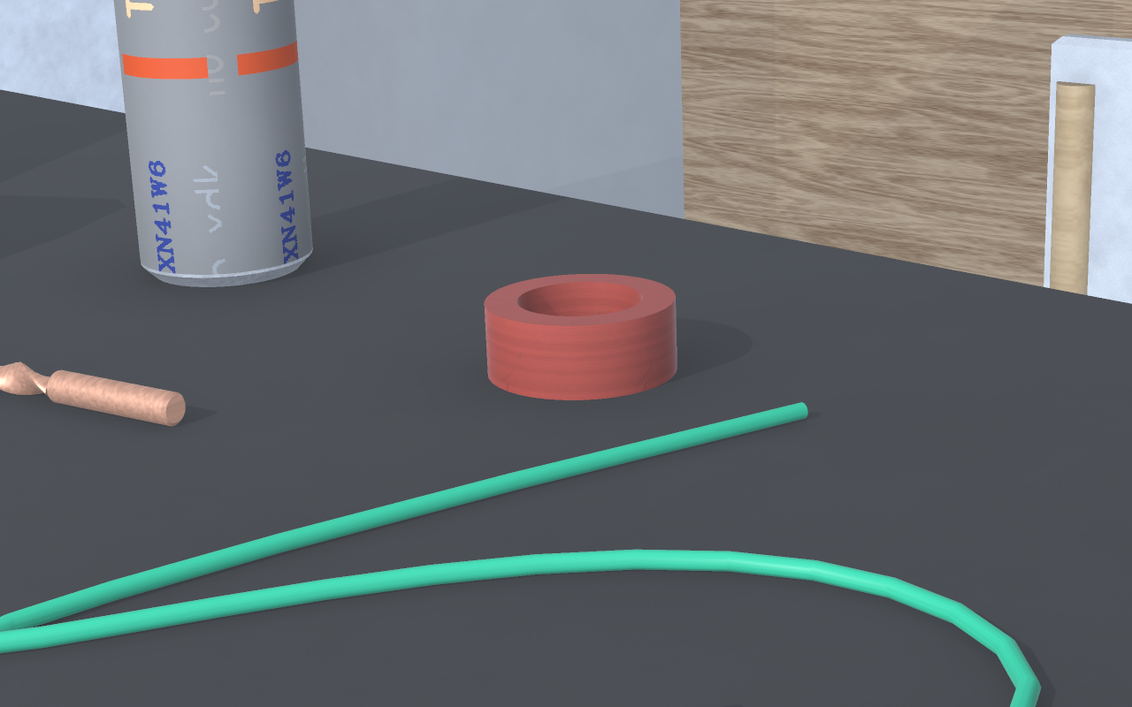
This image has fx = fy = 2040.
Which of the two, the surface at (172,154) or the surface at (21,388), is further from the camera?
(1) the surface at (172,154)
(2) the surface at (21,388)
(1) the surface at (172,154)

Quick sanity check: the surface at (1019,545) more than 7 inches out from the camera?
(1) No
(2) Yes
(2) Yes

Checking: how far is the surface at (617,363) from my camera right now?
(1) 4.5 inches
(2) 9.4 inches
(3) 19.6 inches
(3) 19.6 inches

how far away is the surface at (1019,545) from the surface at (172,154)
(1) 23.4 inches
(2) 11.8 inches
(3) 90.9 inches
(4) 46.1 inches
(2) 11.8 inches

